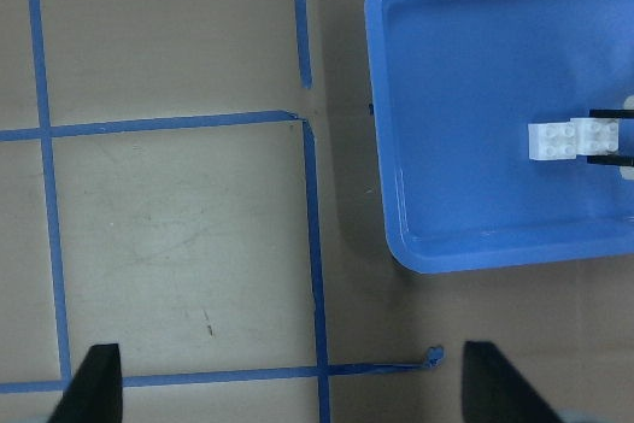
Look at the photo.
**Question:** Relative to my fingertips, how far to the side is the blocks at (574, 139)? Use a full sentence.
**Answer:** The side-to-side move that centers the gripper on the blocks at (574, 139) is 0.266 m right.

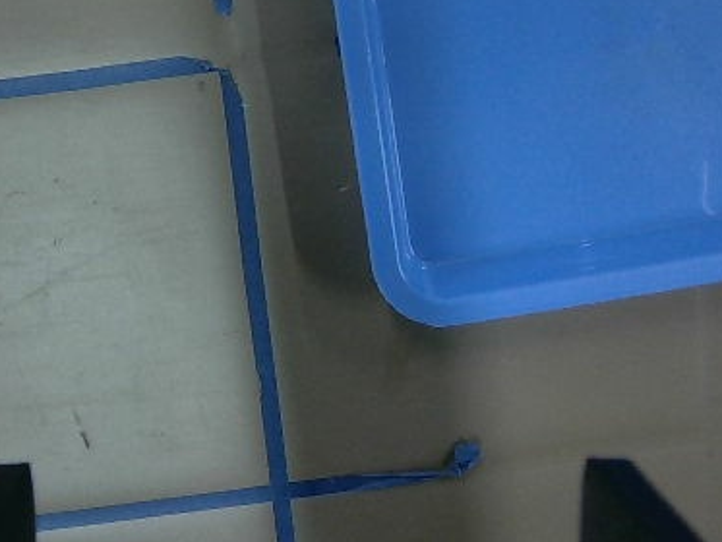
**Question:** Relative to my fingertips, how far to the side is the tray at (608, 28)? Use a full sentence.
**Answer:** The side-to-side move that centers the gripper on the tray at (608, 28) is 0.175 m right.

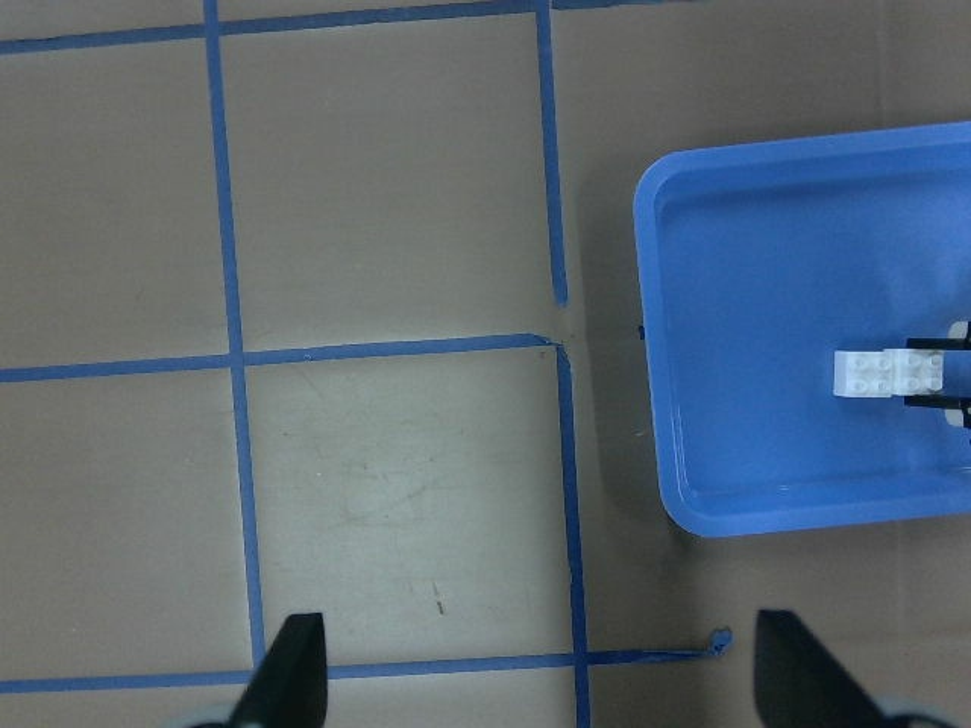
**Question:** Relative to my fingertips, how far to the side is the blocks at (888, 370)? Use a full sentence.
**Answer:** The side-to-side move that centers the gripper on the blocks at (888, 370) is 0.265 m right.

